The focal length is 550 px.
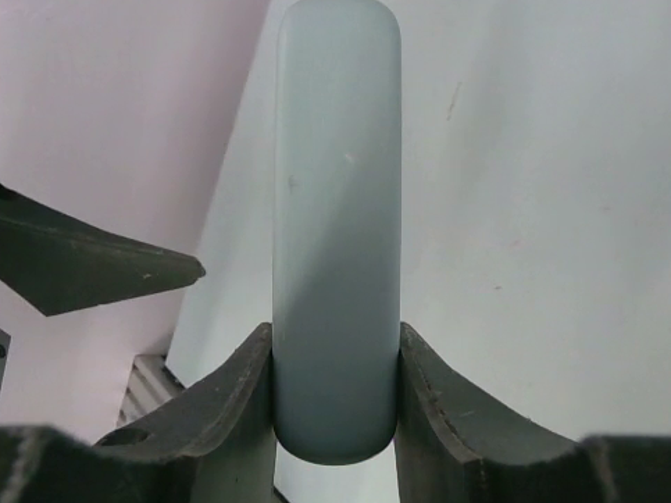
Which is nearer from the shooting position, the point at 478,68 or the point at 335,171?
the point at 335,171

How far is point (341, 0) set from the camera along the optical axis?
11.9cm

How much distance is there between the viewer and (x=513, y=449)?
0.213 feet

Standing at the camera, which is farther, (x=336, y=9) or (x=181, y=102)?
(x=181, y=102)

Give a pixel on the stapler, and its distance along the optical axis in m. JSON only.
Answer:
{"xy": [336, 216], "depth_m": 0.116}

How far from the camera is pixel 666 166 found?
0.828ft

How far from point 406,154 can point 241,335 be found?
0.220m

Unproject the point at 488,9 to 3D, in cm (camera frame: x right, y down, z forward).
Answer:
(9.4, -15.1, 33.6)

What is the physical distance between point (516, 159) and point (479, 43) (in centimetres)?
8.2

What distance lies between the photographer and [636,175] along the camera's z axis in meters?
0.261

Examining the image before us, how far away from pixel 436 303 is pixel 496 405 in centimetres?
24.8

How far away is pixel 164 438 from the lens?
7.2 centimetres

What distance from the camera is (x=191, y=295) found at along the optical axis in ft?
1.775

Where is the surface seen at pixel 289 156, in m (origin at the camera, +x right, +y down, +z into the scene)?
(-0.010, -0.021, 0.117)

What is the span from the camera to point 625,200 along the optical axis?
26.3 centimetres

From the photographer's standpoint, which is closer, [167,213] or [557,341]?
[557,341]

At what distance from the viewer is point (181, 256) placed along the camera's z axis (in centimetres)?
22.7
